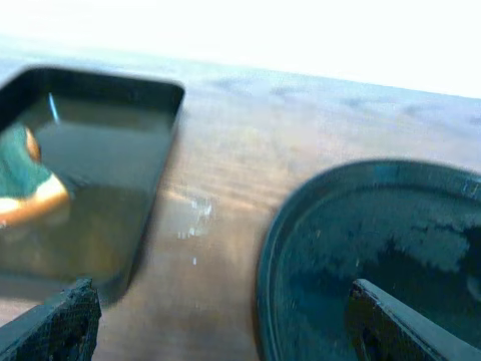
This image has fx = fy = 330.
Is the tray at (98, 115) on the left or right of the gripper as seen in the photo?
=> Left.
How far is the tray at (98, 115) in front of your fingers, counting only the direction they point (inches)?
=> 11.9 inches.
